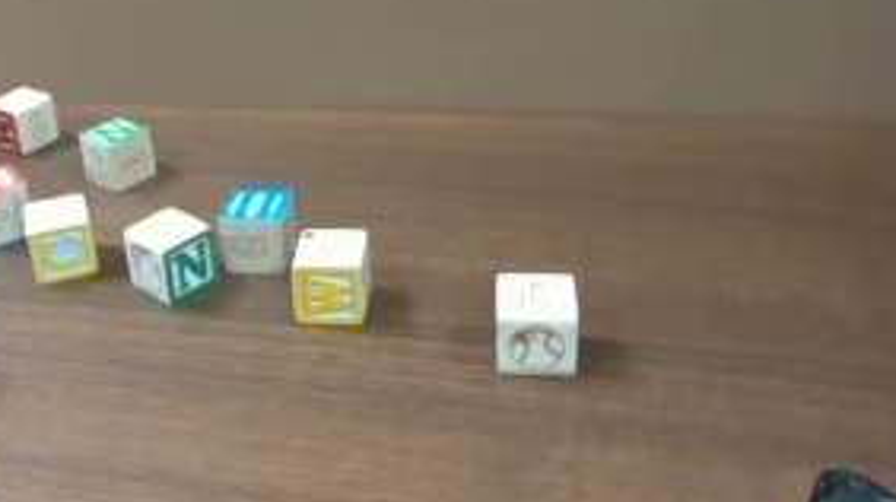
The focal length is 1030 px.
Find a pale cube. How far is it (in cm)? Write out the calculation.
Position in the image: (535, 297)
Opposite edges: (536, 274), (536, 373)
Size in the image = 373 − 274 = 99 px
Physical size ≈ 3.8 cm
Distance = focal length × physical size / size in the image = 1030 × 3.8 / 99 = 39.5 cm
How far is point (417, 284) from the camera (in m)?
0.467
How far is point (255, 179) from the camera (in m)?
0.580
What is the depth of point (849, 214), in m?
0.490
